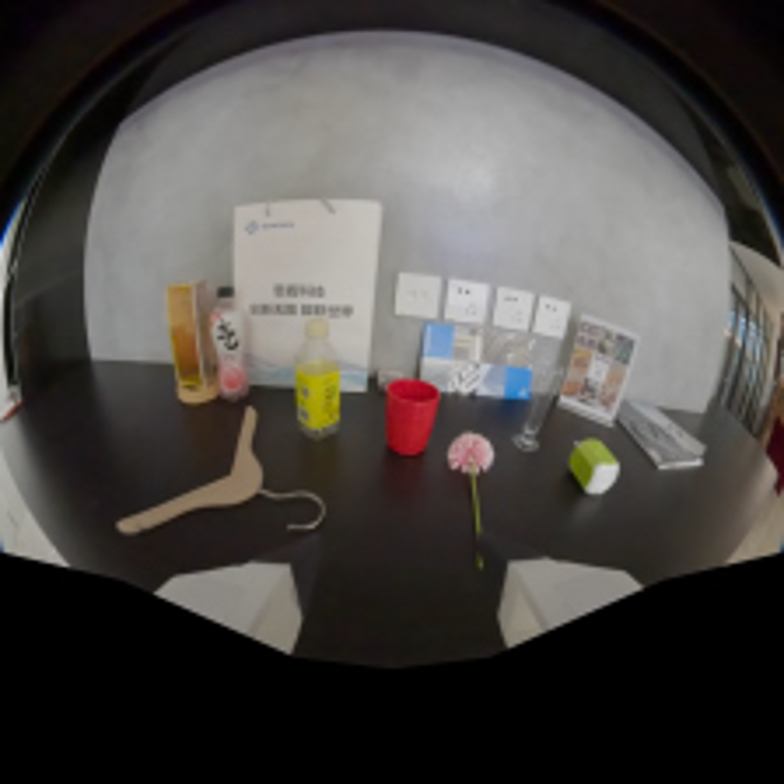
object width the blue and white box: 5.2 inches.
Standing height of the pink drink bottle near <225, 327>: 7.5 inches.
